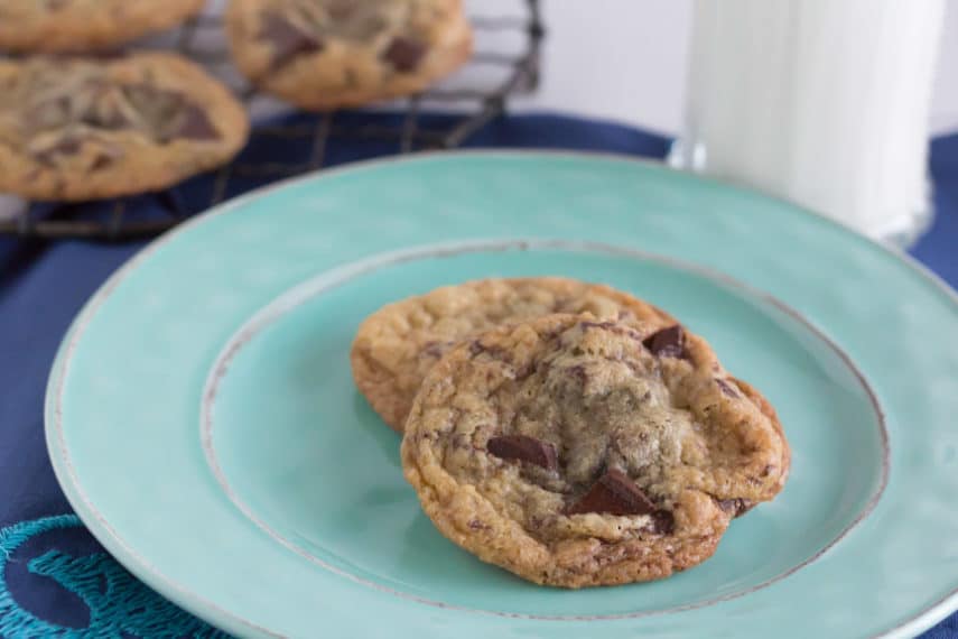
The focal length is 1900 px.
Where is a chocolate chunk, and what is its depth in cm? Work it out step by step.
Location: (613, 497)
Edges: (566, 509), (647, 497)
Size in pixels = √((647 − 566)² + (509 − 497)²) = 82 px
Physical size ≈ 1.7 cm
Distance = focal length × physical size ÷ size in pixels = 1900 × 1.7 ÷ 82 = 39.4 cm
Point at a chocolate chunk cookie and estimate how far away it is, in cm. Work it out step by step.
Location: (591, 450)
Edges: (402, 443), (789, 456)
Size in pixels = √((789 − 402)² + (456 − 443)²) = 387 px
Physical size ≈ 8.4 cm
Distance = focal length × physical size ÷ size in pixels = 1900 × 8.4 ÷ 387 = 41.2 cm
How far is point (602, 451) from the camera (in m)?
0.41
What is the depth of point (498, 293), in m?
0.48
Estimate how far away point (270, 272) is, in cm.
51.4
